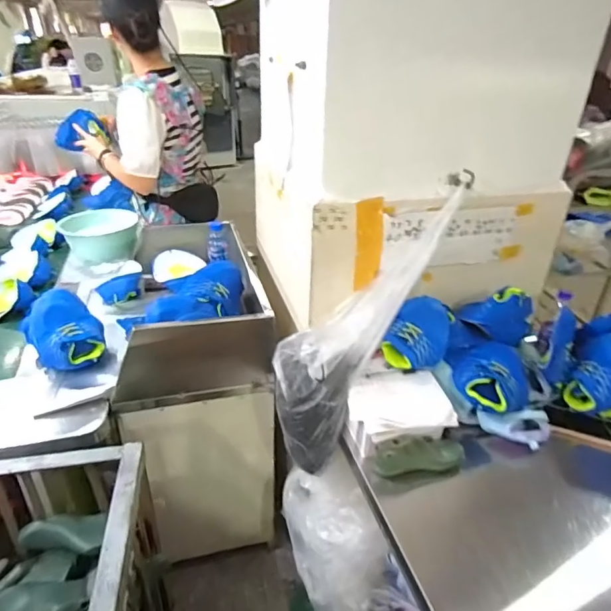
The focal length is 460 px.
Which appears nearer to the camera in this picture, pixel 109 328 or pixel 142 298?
pixel 109 328

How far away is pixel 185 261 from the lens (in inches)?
64.76

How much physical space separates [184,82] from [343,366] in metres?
1.224

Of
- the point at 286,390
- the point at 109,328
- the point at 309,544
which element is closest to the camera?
the point at 286,390

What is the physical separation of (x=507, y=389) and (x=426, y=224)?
1.294 ft

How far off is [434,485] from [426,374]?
232 millimetres

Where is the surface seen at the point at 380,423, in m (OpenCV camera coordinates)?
(0.146, 0.231, 0.901)

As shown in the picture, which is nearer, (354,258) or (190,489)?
(354,258)

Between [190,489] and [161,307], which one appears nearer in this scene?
[161,307]

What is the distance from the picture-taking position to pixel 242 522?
1487 mm

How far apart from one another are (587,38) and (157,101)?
3.927 feet

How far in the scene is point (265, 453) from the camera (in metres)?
1.349

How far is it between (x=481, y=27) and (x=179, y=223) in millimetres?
1177

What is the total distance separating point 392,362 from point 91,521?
28.98 inches

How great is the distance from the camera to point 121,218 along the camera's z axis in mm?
2054

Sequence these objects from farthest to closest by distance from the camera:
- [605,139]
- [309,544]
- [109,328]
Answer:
[605,139], [109,328], [309,544]

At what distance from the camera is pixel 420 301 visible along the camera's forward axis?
3.393 feet

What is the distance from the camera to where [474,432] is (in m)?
1.008

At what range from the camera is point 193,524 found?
4.713ft

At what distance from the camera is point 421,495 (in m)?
0.897

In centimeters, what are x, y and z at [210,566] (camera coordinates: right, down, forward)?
(-30.6, 83.6, 147.6)

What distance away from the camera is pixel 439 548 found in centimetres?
86.5

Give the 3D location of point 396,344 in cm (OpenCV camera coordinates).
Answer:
(20.4, 8.8, 103.7)
